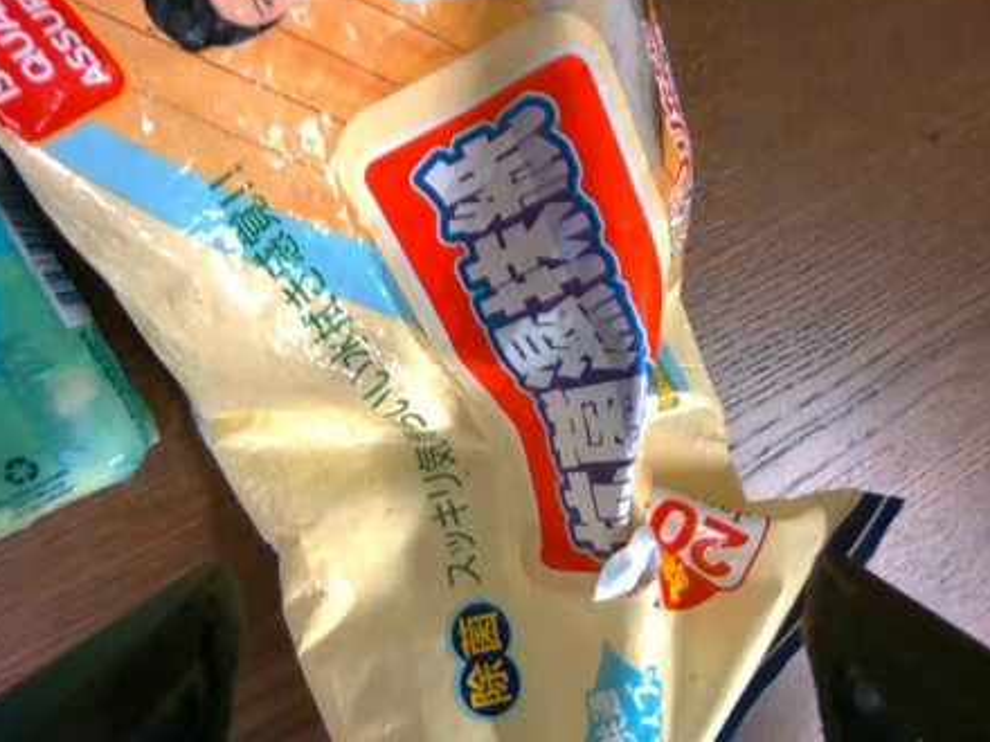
Determine whether the packet at (354, 160) is positioned to the right of the gripper in the frame. -> no
How far in the gripper's pointing direction does the packet at (354, 160) lie beyond the fingertips, in cm? Round it. Number only. -> 5
Self-check: in my camera frame, up or down to aim at the packet at (354, 160)? -> up
